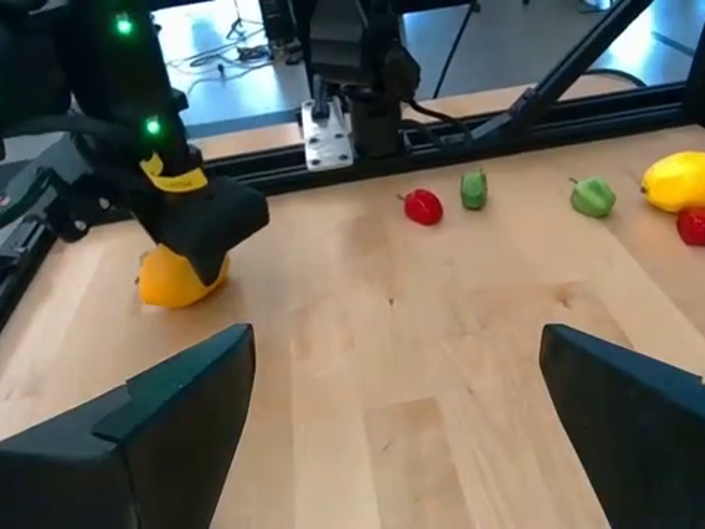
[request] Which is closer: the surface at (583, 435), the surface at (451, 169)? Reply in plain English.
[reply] Going with the surface at (583, 435).
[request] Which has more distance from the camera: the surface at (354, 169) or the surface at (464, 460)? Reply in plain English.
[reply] The surface at (354, 169) is deeper.
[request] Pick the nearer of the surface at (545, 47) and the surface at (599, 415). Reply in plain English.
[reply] Looks like the surface at (599, 415).
